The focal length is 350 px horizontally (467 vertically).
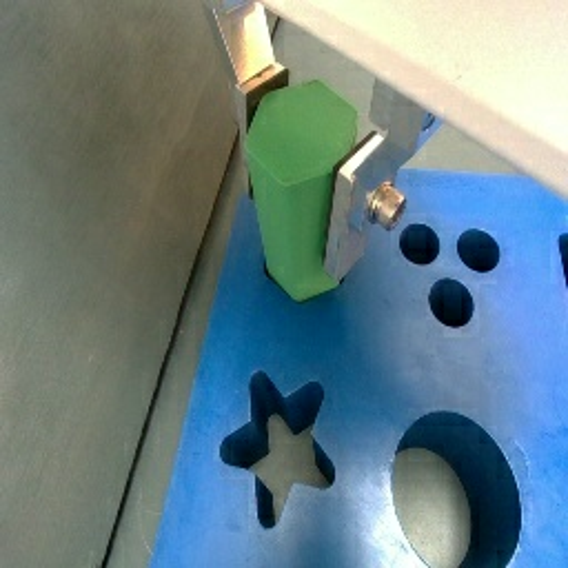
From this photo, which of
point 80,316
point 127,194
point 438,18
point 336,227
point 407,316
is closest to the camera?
point 438,18

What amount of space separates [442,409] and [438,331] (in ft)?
0.08

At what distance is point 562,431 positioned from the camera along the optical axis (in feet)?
0.42

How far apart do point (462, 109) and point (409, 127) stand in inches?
1.41

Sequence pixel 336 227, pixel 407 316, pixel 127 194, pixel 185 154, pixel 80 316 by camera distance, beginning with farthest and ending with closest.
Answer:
pixel 185 154, pixel 127 194, pixel 80 316, pixel 407 316, pixel 336 227

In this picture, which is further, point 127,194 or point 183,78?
point 183,78

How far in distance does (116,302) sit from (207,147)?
0.360 feet

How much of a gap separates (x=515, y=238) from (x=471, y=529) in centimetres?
10.2

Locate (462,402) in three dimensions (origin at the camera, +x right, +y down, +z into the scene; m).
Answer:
(0.073, 0.034, 0.136)

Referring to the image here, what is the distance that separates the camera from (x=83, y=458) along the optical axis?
0.17 m

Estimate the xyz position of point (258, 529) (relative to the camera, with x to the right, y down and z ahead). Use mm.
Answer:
(-7, 68, 129)

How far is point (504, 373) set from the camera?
0.454ft

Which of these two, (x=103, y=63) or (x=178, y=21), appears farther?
(x=178, y=21)

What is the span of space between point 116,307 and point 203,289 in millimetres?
56

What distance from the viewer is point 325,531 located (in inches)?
4.93

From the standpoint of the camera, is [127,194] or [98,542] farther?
[127,194]

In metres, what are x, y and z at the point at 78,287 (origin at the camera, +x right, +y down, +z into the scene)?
(-0.105, 0.000, 0.182)

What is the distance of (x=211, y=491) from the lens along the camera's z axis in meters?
0.14

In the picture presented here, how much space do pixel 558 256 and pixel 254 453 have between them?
157 millimetres

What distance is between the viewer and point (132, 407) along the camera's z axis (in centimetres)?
19.1

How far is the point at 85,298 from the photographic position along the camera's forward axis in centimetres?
18.4

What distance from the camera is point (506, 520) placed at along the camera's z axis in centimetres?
12.7

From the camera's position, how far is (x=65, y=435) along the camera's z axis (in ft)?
0.55
